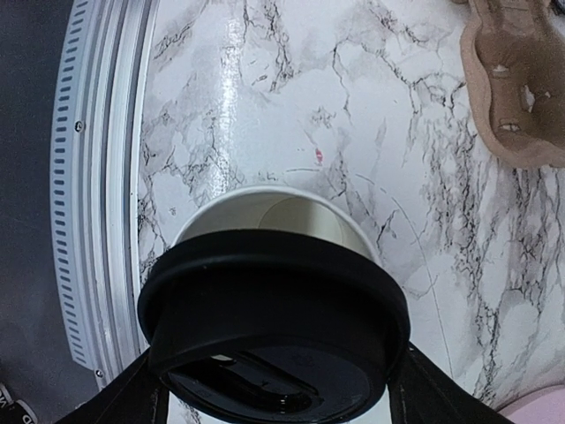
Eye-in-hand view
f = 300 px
[request] From this vantage point, how far off is point (x=168, y=349)?
[reply] About 2.6 inches
[request] What is the distance between the camera and point (x=478, y=263)?
[reply] About 7.6 inches
[request] From this vantage point, how far off is point (x=441, y=116)?
[reply] About 7.3 inches
[request] Report the depth value at point (x=266, y=287).
[reply] About 2.5 inches
[request] What's the distance from my viewpoint to point (x=315, y=218)?
[reply] About 8.3 inches
[request] What's the z-distance of point (x=395, y=26) from the camera?
[reply] About 7.2 inches
[request] How far does point (x=339, y=287) lie from the point of view of this shot?
[reply] About 2.7 inches
